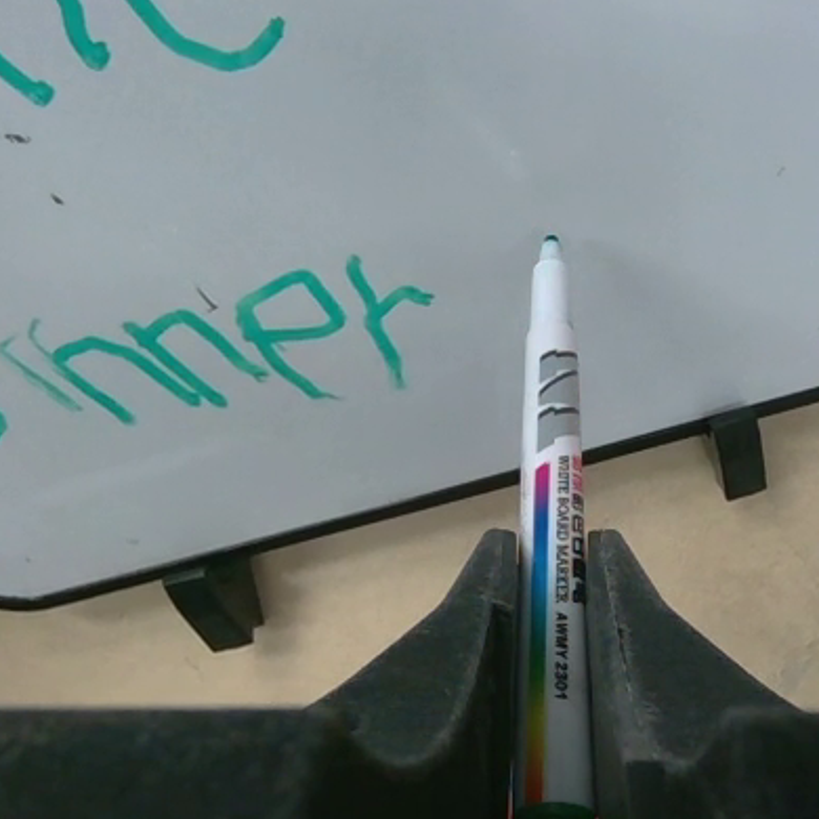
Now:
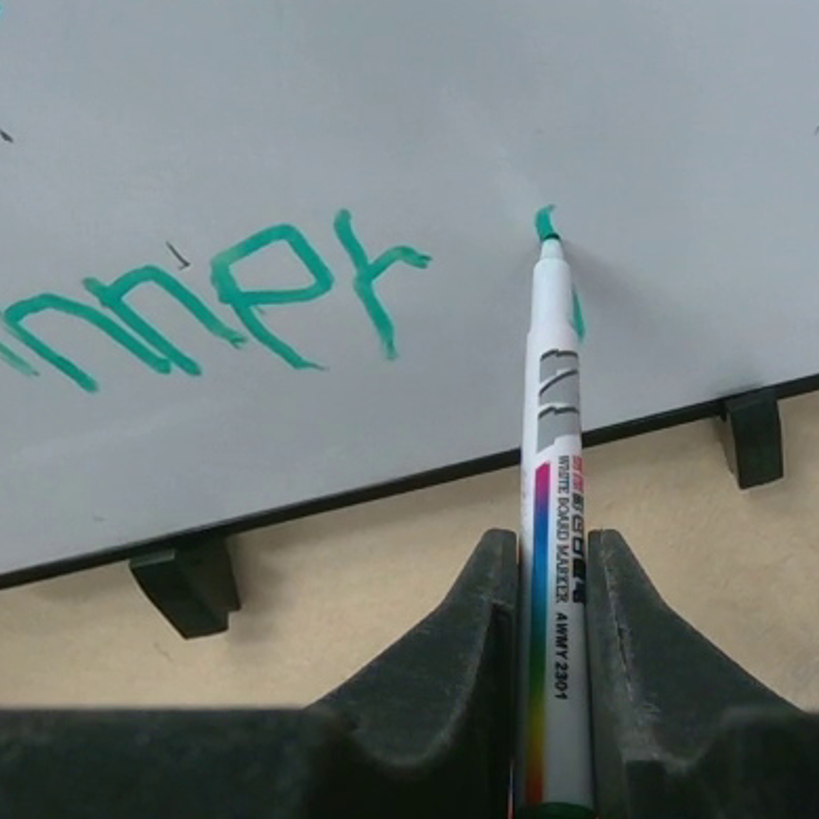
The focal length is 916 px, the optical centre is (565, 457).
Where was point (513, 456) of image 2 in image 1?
[514, 471]
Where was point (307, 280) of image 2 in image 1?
[322, 318]
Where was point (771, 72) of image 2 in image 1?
[734, 122]
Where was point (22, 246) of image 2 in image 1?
[69, 295]
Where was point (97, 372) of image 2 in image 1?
[134, 407]
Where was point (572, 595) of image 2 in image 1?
on the gripper
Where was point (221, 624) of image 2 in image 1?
[247, 638]
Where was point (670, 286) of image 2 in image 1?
[653, 315]
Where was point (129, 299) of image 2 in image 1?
[163, 340]
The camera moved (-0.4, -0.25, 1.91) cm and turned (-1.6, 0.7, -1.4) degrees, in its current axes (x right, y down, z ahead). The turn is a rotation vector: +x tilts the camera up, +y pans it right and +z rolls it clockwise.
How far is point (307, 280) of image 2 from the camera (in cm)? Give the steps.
Match in image 1: (322, 318)
Lens distortion: small
Without the rotation = (322, 318) rotated by (1.6, -0.7, 1.4) degrees = (313, 285)
Disparity in x = 313 - 307 = 6 px, too small to triangulate
Depth by eye ~ 19.0 cm
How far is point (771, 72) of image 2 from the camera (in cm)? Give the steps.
Match in image 1: (734, 122)
Lens distortion: small
Without the rotation = (734, 122) rotated by (1.6, -0.7, 1.4) degrees = (733, 98)
Disparity in x = 733 - 771 = -38 px
Pixels from centre = 733 - 565 = 168 px
Depth = (focal length * move right - pixels from centre * move ahead) / disparity = (916 * (-0.4) - 168 * 1.91) / (-38) = (-366.4 - 320.88) / (-38) = -687.28 / (-38) = 18.1 cm
